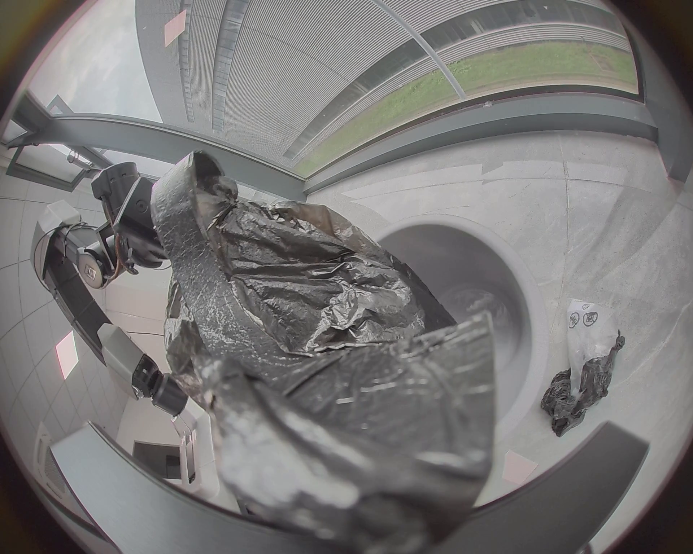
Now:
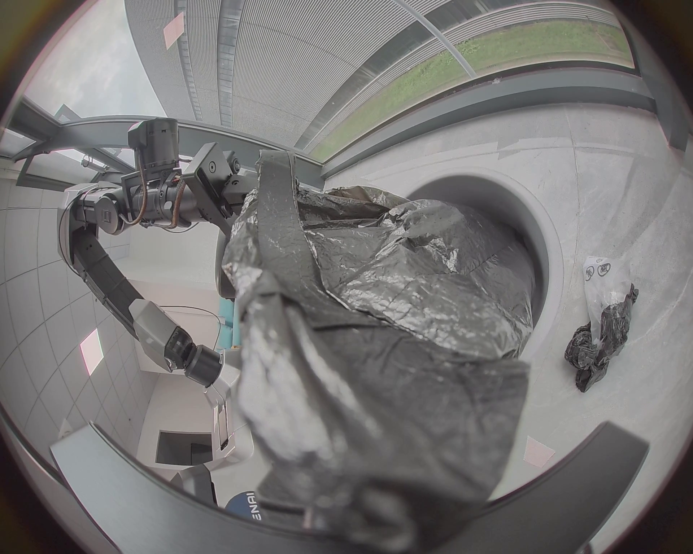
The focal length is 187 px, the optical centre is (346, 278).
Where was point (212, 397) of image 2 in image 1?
[179, 427]
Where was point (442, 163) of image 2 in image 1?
[426, 189]
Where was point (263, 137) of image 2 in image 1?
[249, 149]
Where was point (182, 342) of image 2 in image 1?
[148, 370]
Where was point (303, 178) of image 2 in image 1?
[283, 194]
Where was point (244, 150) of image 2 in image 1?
[227, 161]
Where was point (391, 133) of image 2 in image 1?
[376, 153]
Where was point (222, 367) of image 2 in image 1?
[188, 399]
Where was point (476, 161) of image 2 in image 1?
[462, 188]
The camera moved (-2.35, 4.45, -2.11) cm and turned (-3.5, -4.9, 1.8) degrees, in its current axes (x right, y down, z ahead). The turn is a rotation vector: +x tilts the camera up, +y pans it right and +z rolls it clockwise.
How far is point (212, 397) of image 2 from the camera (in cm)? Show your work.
Same point in image 1: (179, 427)
Lens distortion: too large to triangulate
Depth by eye ≈ 32.1 cm
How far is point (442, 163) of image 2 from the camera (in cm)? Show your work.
Same point in image 1: (426, 189)
Lens distortion: too large to triangulate
Depth by eye ≈ 41.2 cm
